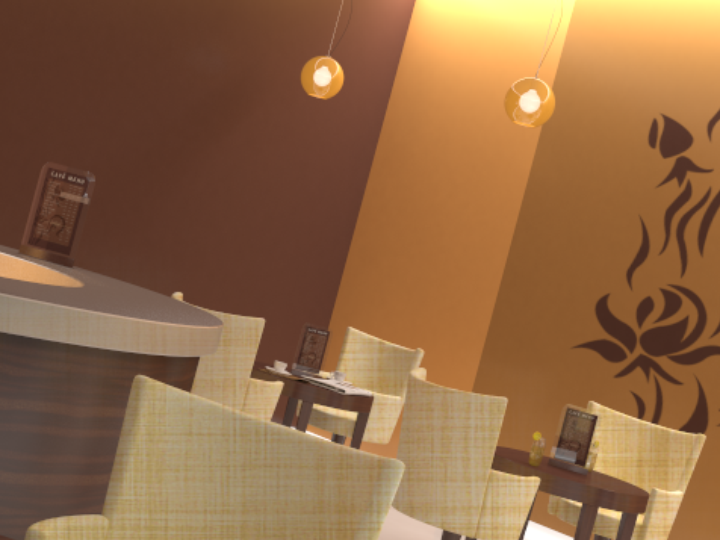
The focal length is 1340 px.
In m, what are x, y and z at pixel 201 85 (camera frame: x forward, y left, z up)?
(9.13, 1.08, 1.26)

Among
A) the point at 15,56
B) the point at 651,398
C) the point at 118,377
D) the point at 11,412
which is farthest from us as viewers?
the point at 651,398

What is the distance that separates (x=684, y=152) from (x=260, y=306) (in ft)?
10.7

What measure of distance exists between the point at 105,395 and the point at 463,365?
5910mm

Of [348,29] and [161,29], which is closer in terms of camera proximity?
[161,29]

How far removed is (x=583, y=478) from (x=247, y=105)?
3.94m

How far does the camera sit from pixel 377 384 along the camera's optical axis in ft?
30.5

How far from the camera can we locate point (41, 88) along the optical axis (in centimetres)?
798

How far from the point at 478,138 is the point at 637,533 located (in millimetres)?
3480

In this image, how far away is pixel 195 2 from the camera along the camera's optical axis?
29.3ft

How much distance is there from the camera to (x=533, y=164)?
9518 mm

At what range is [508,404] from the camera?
366 inches

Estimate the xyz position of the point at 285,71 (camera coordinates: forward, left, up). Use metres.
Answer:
(9.71, 0.55, 1.44)

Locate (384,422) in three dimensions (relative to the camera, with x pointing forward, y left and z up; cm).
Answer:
(883, -16, -100)

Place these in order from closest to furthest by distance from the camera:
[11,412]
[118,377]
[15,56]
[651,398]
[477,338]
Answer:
[11,412] < [118,377] < [15,56] < [651,398] < [477,338]

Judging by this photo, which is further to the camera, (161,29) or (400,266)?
(400,266)

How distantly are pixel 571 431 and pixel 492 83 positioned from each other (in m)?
3.55

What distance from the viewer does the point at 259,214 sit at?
32.2ft

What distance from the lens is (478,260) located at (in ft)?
31.8

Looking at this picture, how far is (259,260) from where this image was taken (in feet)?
32.5

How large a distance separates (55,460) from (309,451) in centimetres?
93

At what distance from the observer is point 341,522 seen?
309cm

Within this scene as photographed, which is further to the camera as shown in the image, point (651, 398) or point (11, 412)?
point (651, 398)
